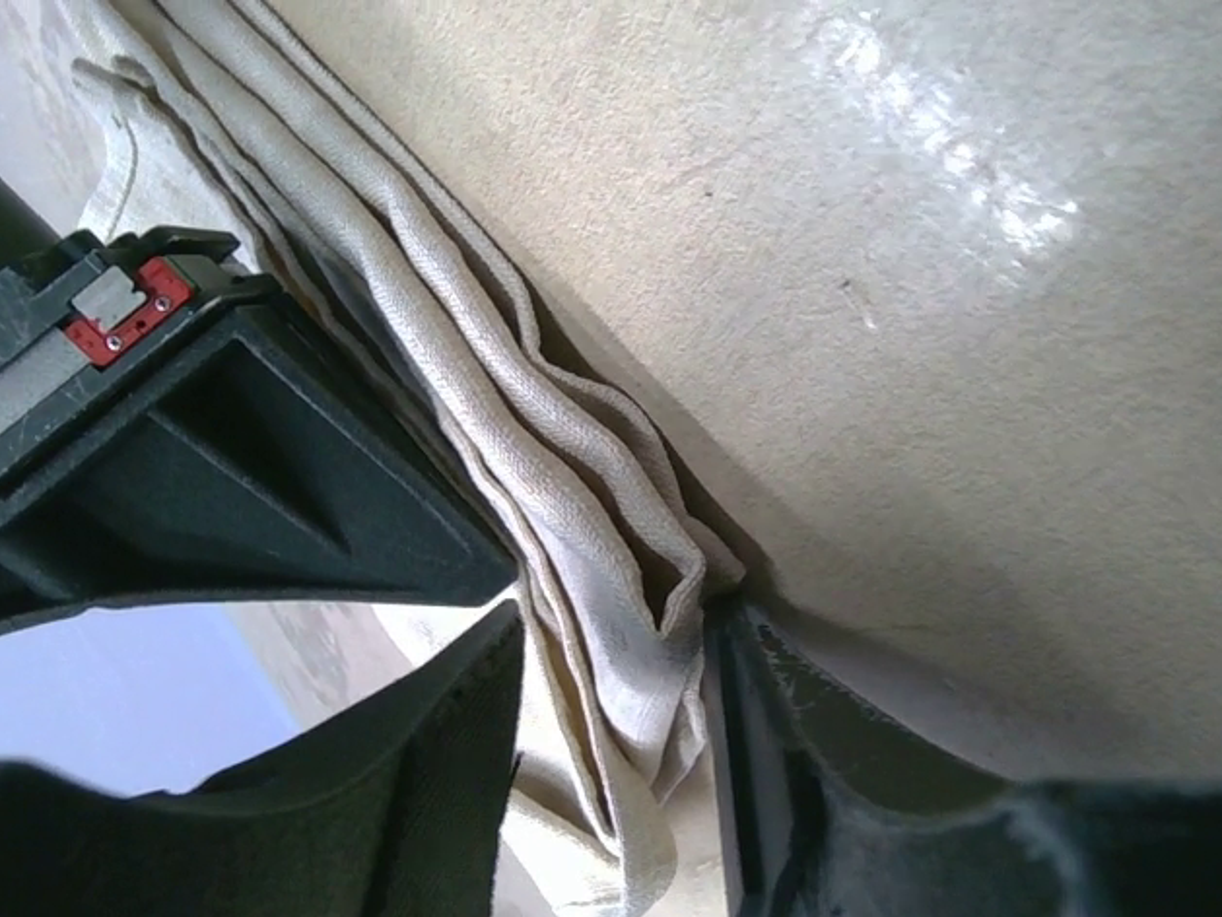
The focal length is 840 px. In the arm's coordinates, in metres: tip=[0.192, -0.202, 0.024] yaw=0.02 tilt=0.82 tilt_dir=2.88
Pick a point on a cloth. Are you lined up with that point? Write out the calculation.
Cloth: at (251, 154)
Going straight down, the gripper lands at: (629, 615)
Offset right in the picture ≈ -0.114 m
Offset up in the picture ≈ 0.057 m
Picture right, in the arm's axes = (cos(yaw), sin(yaw)) = (cos(0.02), sin(0.02)) = (1.000, 0.020)
Picture up, in the arm's axes = (-sin(yaw), cos(yaw)) = (-0.020, 1.000)
Move = offset right × picture right + offset up × picture up = -0.114 × (1.000, 0.020) + 0.057 × (-0.020, 1.000) = (-0.115, 0.055) m
Goal = tip + move = (0.192, -0.202) + (-0.115, 0.055) = (0.077, -0.147) m
Distance to move = √((-0.115)² + 0.055²) = 0.127 m
Lined up (within 0.02 m)? 0.127 ≥ 0.02, so no
